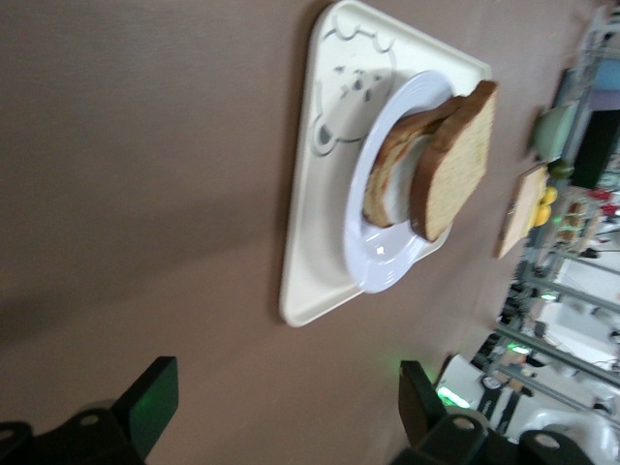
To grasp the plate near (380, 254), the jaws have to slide right.
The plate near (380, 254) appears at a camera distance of 0.404 m.
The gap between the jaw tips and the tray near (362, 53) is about 0.259 m.
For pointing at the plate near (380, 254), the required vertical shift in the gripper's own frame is up.
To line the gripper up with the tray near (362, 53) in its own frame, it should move 0.051 m to the right and 0.199 m up.
